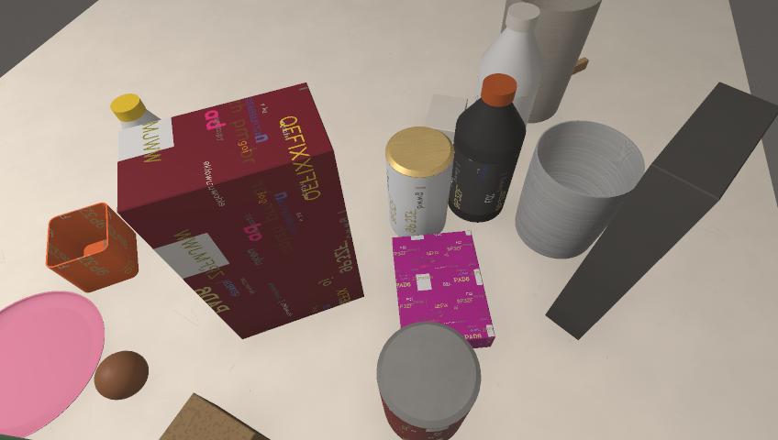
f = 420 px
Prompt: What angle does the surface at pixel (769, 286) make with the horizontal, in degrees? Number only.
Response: 0

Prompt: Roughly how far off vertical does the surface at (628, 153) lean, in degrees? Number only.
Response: 0

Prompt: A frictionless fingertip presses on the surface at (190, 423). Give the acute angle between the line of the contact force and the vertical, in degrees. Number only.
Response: 0

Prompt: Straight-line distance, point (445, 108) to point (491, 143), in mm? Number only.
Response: 201

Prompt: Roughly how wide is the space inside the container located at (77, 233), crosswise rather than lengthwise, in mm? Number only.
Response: 57

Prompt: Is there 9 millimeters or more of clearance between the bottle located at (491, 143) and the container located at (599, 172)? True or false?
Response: true

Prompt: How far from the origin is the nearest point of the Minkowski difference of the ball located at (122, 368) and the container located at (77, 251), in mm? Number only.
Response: 97

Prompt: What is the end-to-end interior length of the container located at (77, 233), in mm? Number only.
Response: 64

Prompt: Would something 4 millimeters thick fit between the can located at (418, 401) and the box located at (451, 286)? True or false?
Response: true

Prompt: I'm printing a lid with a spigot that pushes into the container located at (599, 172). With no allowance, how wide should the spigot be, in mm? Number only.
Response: 94

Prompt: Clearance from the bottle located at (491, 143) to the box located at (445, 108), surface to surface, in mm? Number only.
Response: 61

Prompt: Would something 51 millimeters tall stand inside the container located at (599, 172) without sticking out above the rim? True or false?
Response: true

